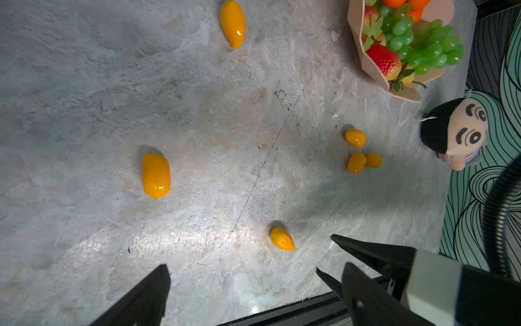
**which way do i move the gripper sideways to get away from the small yellow-orange oval fruit at column 156, row 169?
a: right
b: left**
a

**Does going left move the gripper toward the longer yellow fruit at column 232, row 16?
a: No
b: Yes**
b

**Regarding the picture, is the longer yellow fruit at column 232, row 16 down or up from the small yellow-orange oval fruit at column 156, row 169?
a: down
b: up**
b

